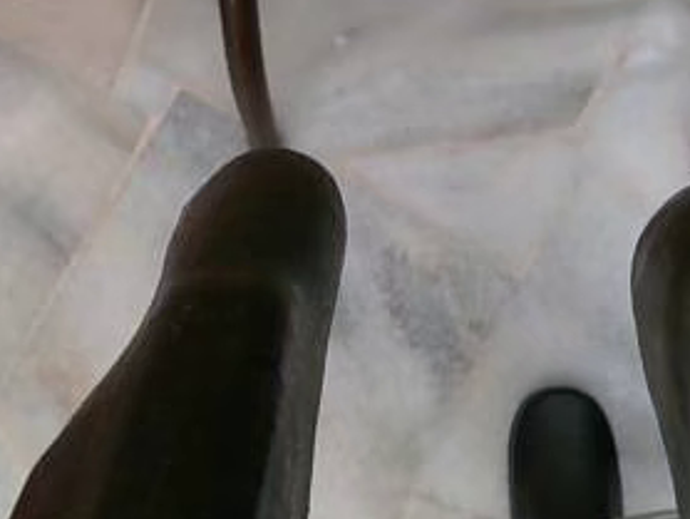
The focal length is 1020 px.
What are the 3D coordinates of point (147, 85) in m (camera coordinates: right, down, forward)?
(-0.134, -0.118, 0.685)

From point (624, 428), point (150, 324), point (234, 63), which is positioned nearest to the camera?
point (150, 324)

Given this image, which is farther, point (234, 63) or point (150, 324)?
point (234, 63)

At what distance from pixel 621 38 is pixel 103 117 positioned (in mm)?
354

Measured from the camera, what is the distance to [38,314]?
27.24 inches

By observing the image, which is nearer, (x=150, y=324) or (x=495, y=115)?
(x=150, y=324)

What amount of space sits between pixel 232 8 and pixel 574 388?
1.065 feet

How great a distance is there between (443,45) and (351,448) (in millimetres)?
273

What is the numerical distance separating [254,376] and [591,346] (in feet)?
2.00

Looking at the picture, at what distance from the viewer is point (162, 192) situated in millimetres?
683

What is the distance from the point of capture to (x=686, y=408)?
0.09m

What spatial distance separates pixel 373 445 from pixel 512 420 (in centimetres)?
9.2

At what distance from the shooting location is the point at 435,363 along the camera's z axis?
662 mm

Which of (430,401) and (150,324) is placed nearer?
(150,324)

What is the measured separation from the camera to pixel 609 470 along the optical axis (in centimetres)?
62.5

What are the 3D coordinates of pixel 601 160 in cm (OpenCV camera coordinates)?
(16.9, -6.5, 65.1)

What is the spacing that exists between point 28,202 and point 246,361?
2.167ft

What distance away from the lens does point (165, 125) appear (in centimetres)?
68.4

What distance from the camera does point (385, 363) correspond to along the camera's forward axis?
0.67 m

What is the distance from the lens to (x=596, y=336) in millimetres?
651

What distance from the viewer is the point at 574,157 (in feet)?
2.14

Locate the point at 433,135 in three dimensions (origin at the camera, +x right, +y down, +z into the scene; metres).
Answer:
(0.058, -0.082, 0.663)

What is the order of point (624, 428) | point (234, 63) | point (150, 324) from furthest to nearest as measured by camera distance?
point (624, 428) → point (234, 63) → point (150, 324)
